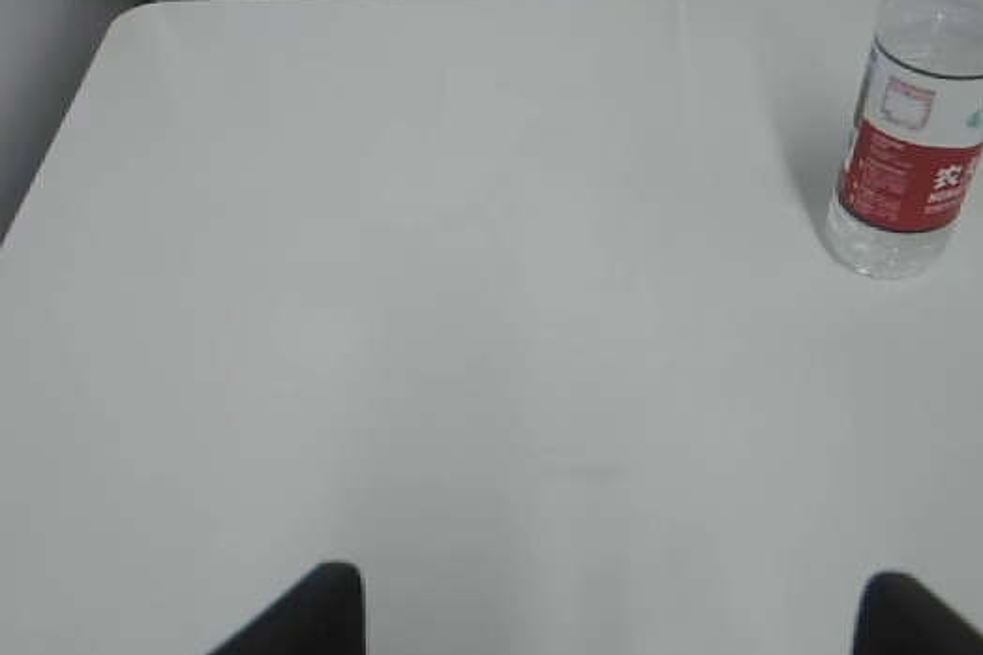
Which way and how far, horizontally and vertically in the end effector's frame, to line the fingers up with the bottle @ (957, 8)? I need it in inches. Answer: Move the gripper 5.5 in right and 2.9 in up.
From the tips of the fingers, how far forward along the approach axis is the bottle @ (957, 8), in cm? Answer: Roughly 29.9 cm ahead of the tips.
